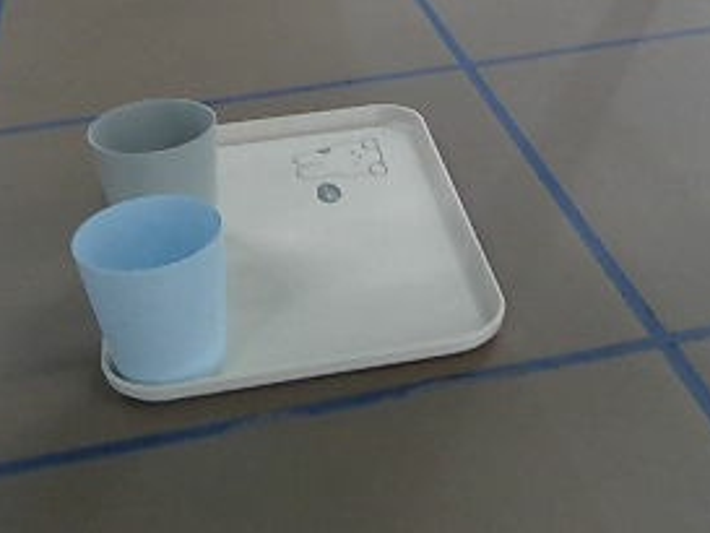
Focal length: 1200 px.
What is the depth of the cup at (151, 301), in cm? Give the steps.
True size ≈ 10.0 cm
Edges: (143, 196), (158, 382)
Apparent size = sqrt((158 - 143)^2 + (382 - 196)^2) = 187 px
Distance = focal length * true size / apparent size = 1200 * 10.0 / 187 = 64.2 cm
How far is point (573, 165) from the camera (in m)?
0.84
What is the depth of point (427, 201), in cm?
80.3
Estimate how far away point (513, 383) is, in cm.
62.8
